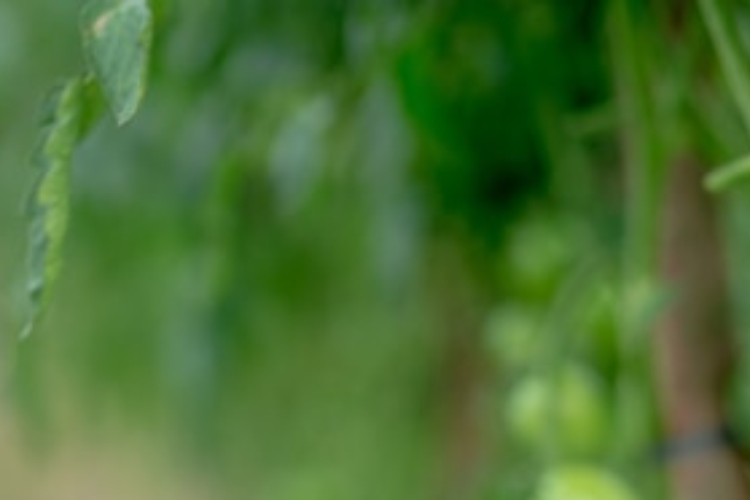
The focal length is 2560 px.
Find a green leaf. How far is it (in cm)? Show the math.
Pixel: (52, 192)
Edges: (25, 337), (68, 81)
Size in the image = √((68 - 25)² + (337 - 81)²) = 260 px
Actual size ≈ 9.3 cm
Depth = focal length · actual size / size in the image = 2560 · 9.3 / 260 = 91.6 cm
